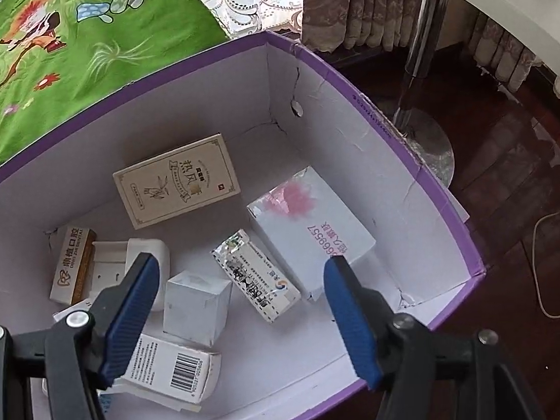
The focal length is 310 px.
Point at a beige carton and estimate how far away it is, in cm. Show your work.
Position in the image: (177, 180)
Endpoints: (123, 202), (231, 162)
Size in the image = sqrt((231 - 123)**2 + (202 - 162)**2) = 115 px
Actual size ~ 9.6 cm
Depth = focal length * actual size / size in the image = 310 * 9.6 / 115 = 25.9 cm
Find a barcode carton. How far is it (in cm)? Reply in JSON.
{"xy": [172, 368], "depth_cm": 18.5}
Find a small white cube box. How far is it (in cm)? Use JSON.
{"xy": [195, 307], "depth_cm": 20.5}
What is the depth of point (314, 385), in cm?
17.8
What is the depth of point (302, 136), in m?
0.297
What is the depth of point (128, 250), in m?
0.250
